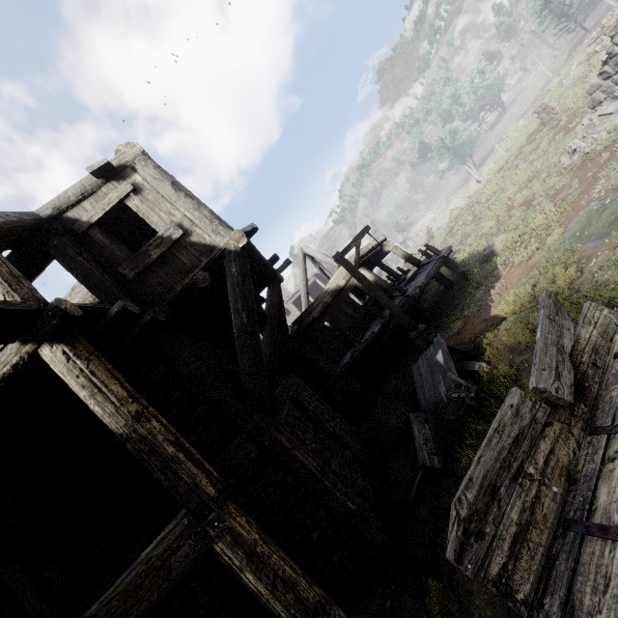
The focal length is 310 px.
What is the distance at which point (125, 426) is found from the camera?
3.26 m

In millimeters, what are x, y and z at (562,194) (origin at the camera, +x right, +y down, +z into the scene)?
(9094, -4105, 11086)

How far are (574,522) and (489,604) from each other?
1.59 meters

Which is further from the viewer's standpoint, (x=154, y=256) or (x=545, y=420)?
(x=154, y=256)

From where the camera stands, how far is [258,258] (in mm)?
6715

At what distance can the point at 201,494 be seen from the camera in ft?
10.4

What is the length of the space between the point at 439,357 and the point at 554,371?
4756mm

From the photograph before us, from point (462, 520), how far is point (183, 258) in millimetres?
5569

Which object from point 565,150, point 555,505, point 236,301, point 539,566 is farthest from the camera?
point 565,150

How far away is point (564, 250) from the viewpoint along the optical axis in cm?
760

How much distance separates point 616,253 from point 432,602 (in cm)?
664

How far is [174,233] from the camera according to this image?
5754mm

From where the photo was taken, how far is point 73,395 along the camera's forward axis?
5.21 metres

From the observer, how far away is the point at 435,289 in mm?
18734

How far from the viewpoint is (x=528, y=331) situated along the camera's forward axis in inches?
244

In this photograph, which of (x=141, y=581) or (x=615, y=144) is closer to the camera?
(x=141, y=581)

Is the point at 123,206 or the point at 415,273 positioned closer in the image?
the point at 123,206

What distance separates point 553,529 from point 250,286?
496 centimetres

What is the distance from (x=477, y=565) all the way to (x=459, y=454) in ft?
10.9

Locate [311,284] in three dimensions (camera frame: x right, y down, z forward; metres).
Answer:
(0.30, -3.08, 38.66)

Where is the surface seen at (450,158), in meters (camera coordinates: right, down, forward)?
(25.79, -27.38, 56.34)

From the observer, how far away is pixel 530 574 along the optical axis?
6.93 feet

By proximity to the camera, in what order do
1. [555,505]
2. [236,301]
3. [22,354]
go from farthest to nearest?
[236,301] > [22,354] > [555,505]
